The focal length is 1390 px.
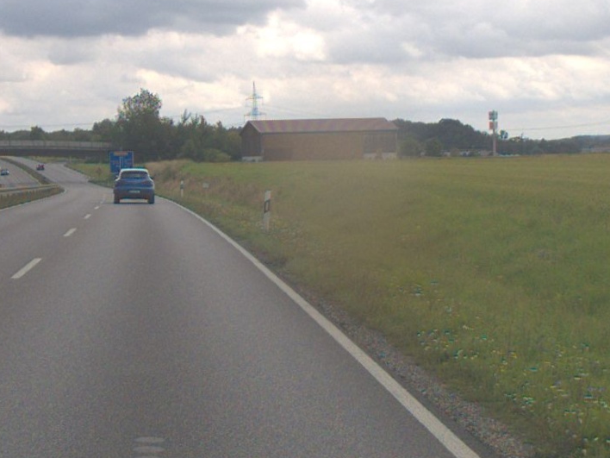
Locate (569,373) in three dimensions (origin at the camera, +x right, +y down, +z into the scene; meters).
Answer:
(1.96, 1.01, 10.59)

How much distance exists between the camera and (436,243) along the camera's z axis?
27.4 metres

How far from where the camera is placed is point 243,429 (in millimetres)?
8280

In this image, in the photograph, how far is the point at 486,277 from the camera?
20.5m

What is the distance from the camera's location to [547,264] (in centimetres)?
2051

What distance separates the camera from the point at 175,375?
10295 mm

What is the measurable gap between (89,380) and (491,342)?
355 cm

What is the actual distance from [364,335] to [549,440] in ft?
16.9

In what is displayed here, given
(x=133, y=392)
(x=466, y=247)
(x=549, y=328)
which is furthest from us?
(x=466, y=247)

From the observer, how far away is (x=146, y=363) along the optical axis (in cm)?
1082

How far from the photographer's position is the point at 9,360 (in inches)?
428

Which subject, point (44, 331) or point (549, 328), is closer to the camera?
point (44, 331)

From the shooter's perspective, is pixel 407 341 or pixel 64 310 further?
pixel 64 310

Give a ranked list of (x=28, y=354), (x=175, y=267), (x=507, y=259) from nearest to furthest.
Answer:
1. (x=28, y=354)
2. (x=175, y=267)
3. (x=507, y=259)

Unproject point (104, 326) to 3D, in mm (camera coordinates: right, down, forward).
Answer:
(-1918, 890, 13275)

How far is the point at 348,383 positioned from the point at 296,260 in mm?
11936

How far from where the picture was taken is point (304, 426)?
27.5ft

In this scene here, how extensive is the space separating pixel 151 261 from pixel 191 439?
14.5 metres

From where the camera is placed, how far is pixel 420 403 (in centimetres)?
928

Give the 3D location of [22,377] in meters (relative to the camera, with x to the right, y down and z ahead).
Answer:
(-2.07, 1.04, 10.15)

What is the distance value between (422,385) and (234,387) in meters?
1.33

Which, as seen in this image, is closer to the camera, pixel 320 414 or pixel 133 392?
pixel 320 414

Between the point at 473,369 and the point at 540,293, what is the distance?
8.32m
